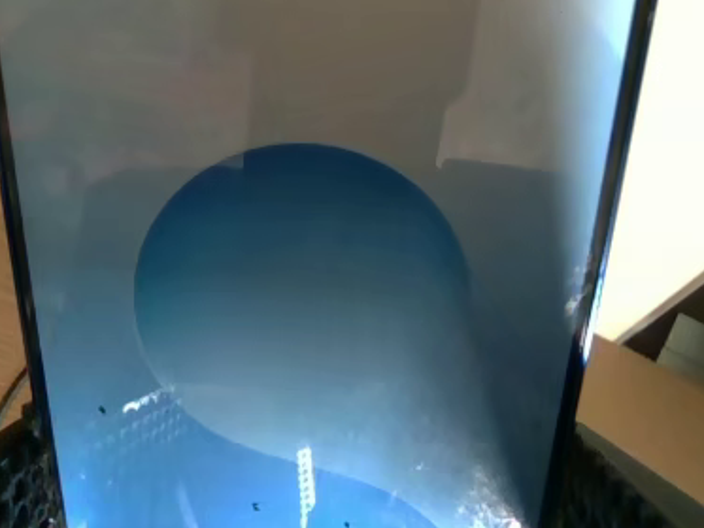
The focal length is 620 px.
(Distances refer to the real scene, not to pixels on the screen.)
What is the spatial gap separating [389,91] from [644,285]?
0.752m

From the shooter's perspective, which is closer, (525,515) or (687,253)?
(525,515)

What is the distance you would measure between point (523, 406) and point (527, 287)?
1.7 cm

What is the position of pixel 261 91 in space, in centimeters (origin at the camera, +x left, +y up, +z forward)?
(1.0, 2.0, 6.9)

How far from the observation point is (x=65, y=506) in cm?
8.7

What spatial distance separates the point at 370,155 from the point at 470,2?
0.020 metres

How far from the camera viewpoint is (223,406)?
0.083 meters

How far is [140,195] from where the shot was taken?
72mm

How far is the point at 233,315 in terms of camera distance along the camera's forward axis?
0.078 metres

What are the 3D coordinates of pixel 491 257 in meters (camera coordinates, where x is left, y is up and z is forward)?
(-0.017, 0.001, 0.078)

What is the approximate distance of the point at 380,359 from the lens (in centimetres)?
8.2

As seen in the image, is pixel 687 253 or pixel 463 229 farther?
pixel 687 253

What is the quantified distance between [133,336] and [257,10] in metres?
0.043

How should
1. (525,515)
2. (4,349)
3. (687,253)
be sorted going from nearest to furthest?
1. (525,515)
2. (4,349)
3. (687,253)

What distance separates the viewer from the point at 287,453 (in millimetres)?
86

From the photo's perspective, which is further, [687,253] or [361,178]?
[687,253]

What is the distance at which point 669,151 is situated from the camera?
531 millimetres

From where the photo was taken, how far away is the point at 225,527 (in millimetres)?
89

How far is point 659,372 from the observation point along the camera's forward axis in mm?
876

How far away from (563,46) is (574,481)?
56 mm

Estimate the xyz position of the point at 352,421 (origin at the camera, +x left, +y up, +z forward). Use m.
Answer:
(0.000, -0.021, 0.085)

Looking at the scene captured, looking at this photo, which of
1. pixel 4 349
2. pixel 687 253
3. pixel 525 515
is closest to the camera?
pixel 525 515
